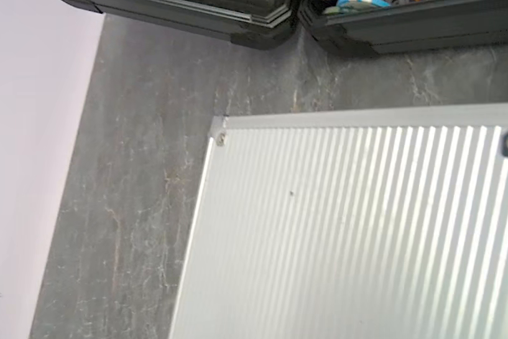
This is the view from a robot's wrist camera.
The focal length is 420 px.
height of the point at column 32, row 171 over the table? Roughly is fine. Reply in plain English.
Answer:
It's 4 cm up.
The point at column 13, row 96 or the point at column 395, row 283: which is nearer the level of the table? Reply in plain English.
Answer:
It's the point at column 395, row 283.
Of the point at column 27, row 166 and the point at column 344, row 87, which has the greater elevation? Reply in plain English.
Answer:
It's the point at column 27, row 166.
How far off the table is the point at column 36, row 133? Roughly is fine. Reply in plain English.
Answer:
It's 4 cm up.
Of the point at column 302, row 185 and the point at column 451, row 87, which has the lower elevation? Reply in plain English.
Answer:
It's the point at column 451, row 87.
